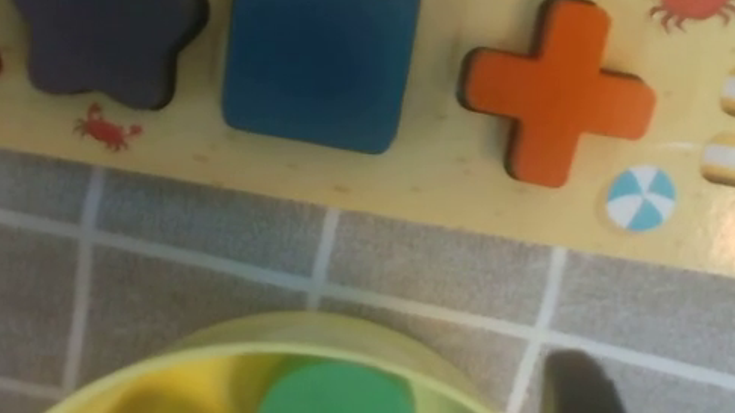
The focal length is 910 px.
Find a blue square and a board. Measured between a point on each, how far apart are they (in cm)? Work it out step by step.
Blue square: pixel (319, 46), depth ≈ 16.8 cm
Board: pixel (366, 182), depth ≈ 18.3 cm
Difference across the image ≈ 2.5 cm
Depth difference = 18.3 - 16.8 = 1.5 cm
Straight-line distance = √(difference across the image² + depth difference²) = √(2.5² + 1.5²) = 2.9 cm
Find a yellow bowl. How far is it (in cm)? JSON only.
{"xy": [425, 371], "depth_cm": 15.7}
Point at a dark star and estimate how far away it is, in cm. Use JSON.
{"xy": [103, 6], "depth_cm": 16.7}
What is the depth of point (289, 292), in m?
0.194
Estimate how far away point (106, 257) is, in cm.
19.2
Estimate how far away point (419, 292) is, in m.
0.193
